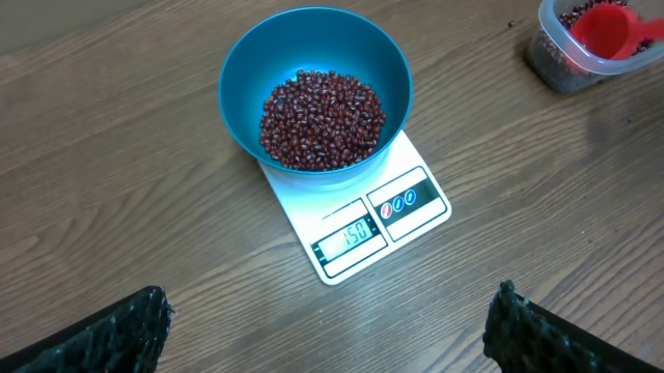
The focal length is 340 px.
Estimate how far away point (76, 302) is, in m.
0.330
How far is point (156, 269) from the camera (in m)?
0.340
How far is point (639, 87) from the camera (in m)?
0.412
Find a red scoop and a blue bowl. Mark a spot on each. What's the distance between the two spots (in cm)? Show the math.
Red scoop: pixel (607, 28), depth ~ 37.8 cm
Blue bowl: pixel (315, 91), depth ~ 34.5 cm
Difference in the image plane ~ 33.8 cm
Depth difference = 37.8 - 34.5 = 3.3 cm
Total distance = sqrt(difference in the image plane**2 + depth difference**2) = sqrt(33.8**2 + 3.3**2) = 34.0 cm
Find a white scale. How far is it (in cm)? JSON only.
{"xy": [386, 218], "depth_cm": 34.1}
